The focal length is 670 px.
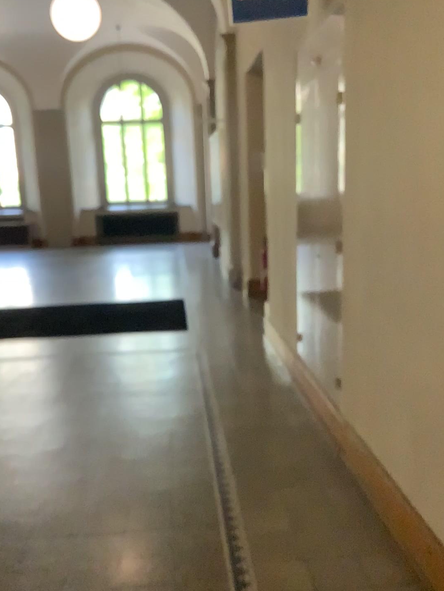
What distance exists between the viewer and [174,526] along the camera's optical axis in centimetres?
279

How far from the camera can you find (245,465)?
3.40 metres

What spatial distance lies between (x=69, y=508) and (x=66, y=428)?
1054 millimetres

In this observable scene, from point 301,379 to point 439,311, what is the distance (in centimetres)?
226

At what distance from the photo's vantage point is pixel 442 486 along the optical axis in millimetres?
2148

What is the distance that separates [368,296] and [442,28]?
120cm

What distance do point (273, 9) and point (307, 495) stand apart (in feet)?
8.18

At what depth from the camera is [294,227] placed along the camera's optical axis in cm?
400

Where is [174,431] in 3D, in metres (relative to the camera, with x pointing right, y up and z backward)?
(-0.28, -0.80, -3.90)

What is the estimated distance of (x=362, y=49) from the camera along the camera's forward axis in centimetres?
284

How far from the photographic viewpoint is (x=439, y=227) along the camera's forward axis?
6.96ft

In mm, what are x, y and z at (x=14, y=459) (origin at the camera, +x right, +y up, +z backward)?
(-1118, -882, -3550)

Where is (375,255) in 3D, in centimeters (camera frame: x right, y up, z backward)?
(64, 16, -281)

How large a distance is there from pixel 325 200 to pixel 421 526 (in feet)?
6.47

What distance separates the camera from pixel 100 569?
2.49 meters

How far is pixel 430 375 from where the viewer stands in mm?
2249

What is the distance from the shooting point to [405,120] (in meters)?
2.36

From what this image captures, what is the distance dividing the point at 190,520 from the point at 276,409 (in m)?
1.50
